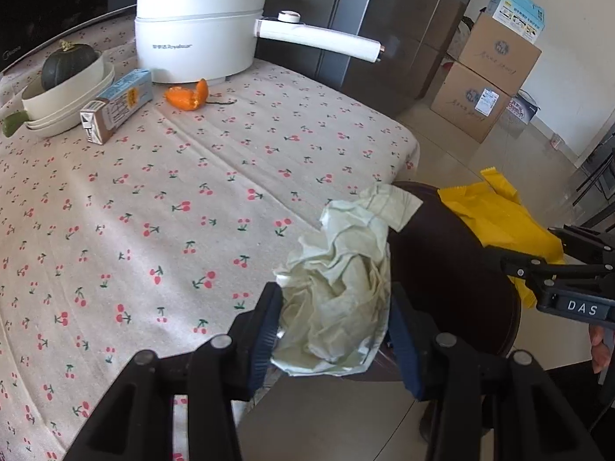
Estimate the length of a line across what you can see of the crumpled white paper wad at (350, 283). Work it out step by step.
Actual size ≈ 4.8 cm
Opposite edges: (282, 265), (389, 293)
Size in pixels = √((389 − 282)² + (293 − 265)²) = 111 px
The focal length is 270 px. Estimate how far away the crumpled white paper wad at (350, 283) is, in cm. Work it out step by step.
Depth = focal length × actual size ÷ size in pixels = 270 × 4.8 ÷ 111 = 11.7 cm
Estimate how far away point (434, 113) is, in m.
1.193
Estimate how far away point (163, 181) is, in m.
0.218
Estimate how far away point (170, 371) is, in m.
0.064
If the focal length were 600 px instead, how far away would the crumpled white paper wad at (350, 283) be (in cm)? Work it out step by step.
Depth = focal length × actual size ÷ size in pixels = 600 × 4.8 ÷ 111 = 25.9 cm
